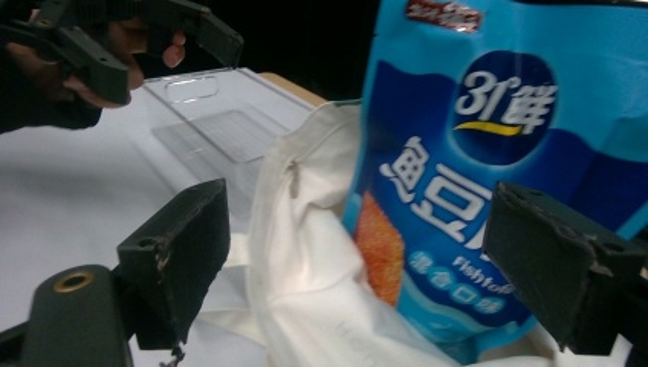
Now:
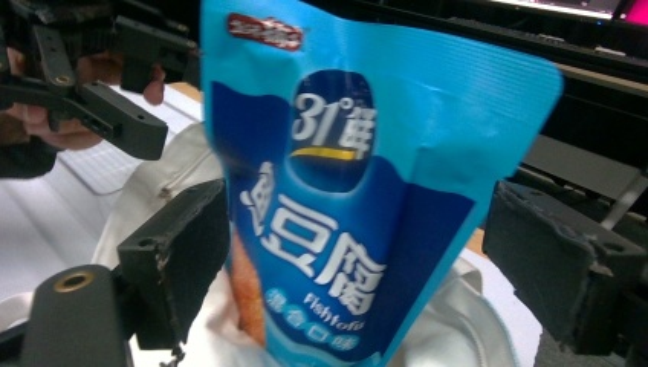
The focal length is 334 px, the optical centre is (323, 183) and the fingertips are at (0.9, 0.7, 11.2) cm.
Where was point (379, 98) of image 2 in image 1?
[561, 76]
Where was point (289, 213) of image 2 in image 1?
[446, 182]
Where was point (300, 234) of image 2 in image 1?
[453, 202]
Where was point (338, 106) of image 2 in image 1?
[505, 84]
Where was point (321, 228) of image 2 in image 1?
[475, 198]
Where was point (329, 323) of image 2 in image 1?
[480, 284]
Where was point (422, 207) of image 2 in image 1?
[608, 178]
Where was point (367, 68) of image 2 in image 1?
[545, 48]
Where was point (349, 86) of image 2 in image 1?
[518, 66]
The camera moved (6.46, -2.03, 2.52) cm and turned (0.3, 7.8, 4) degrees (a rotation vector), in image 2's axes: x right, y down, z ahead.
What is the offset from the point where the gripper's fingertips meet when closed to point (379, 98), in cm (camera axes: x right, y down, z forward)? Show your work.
Same point in image 1: (561, 76)
Lens distortion: small
Without the rotation = (561, 76) rotated by (-0.3, -7.8, -4) degrees = (491, 73)
Shift in x = 491 - 379 = 112 px
Pixels from centre = 491 - 323 = 168 px
Depth = (focal length * move right - pixels from centre * move ahead) / shift = (334 * 6.46 - 168 * 2.52) / 112 = (2157.64 - 423.36) / 112 = 1734.28 / 112 = 15.5 cm
Right of the camera = (x - centre x) * depth / focal length = (379 - 323) * 15.5 / 334 = 2.6 cm
Down from the camera = (y - centre y) * depth / focal length = (98 - 183) * 15.5 / 334 = -3.9 cm
From the fingertips = (right, down, depth) - fingertips = (2.6, -3.9, 15.5) - (0.9, 0.7, 11.2) = (1.7, -4.6, 4.3) cm
Is that point where the fingertips would close? no
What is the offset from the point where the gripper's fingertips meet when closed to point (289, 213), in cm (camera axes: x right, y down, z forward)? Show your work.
Same point in image 1: (446, 182)
Lens distortion: small
Without the rotation = (446, 182) rotated by (-0.3, -7.8, -4) degrees = (396, 177)
Shift in x = 396 - 289 = 107 px
Pixels from centre = 396 - 323 = 73 px
Depth = (focal length * move right - pixels from centre * move ahead) / shift = (334 * 6.46 - 73 * 2.52) / 107 = (2157.64 - 183.96) / 107 = 1973.68 / 107 = 18.4 cm
Right of the camera = (x - centre x) * depth / focal length = (289 - 323) * 18.4 / 334 = -1.9 cm
Down from the camera = (y - centre y) * depth / focal length = (213 - 183) * 18.4 / 334 = 1.7 cm
From the fingertips = (right, down, depth) - fingertips = (-1.9, 1.7, 18.4) - (0.9, 0.7, 11.2) = (-2.8, 1.0, 7.2) cm
Is that point where the fingertips would close? no
